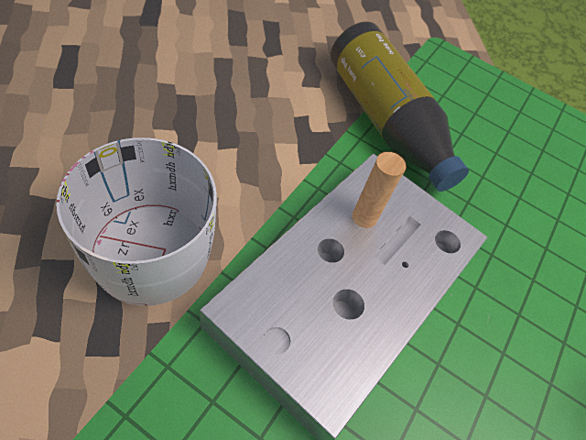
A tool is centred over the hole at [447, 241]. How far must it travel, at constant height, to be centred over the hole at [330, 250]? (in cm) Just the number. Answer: 9.2
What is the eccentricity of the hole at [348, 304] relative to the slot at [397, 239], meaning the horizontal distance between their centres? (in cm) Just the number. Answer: 6.7
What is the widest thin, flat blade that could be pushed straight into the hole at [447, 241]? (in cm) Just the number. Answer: 2.0
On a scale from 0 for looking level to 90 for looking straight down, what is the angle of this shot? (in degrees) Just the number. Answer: 56
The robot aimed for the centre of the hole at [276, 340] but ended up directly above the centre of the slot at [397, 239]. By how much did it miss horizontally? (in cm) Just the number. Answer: 12.0
